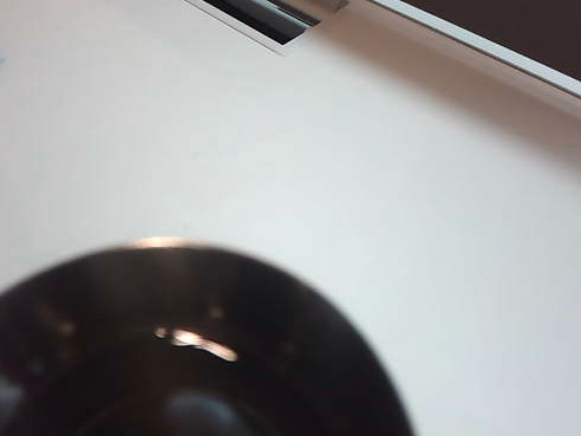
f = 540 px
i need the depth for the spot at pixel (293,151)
About 47 centimetres
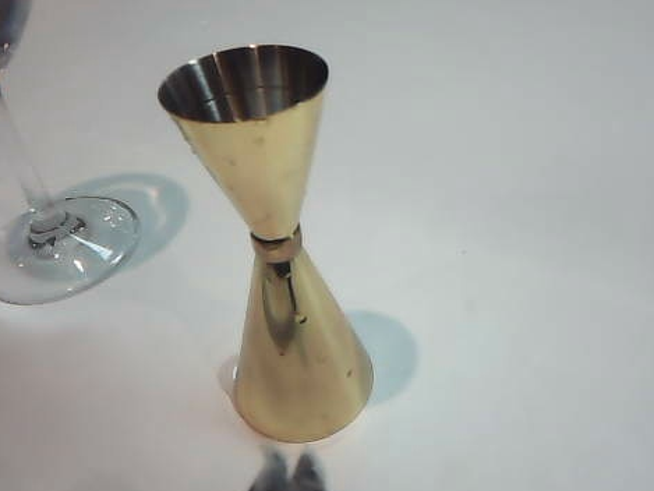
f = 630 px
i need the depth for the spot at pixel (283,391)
About 21 centimetres
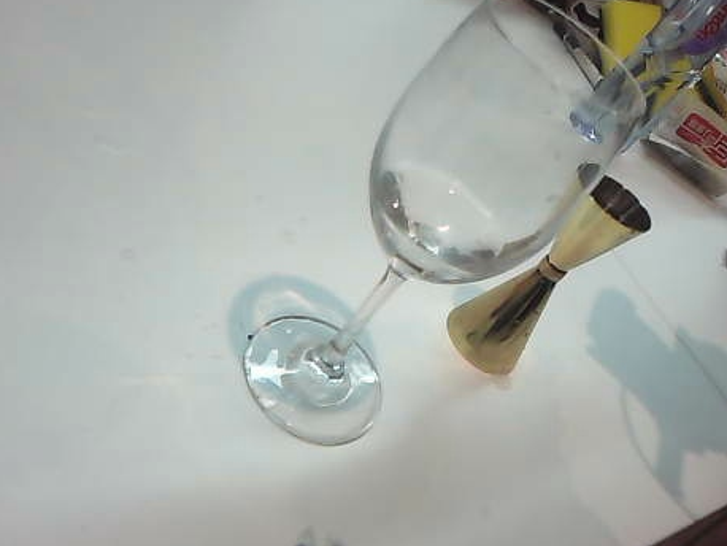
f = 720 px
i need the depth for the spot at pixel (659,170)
About 79 centimetres
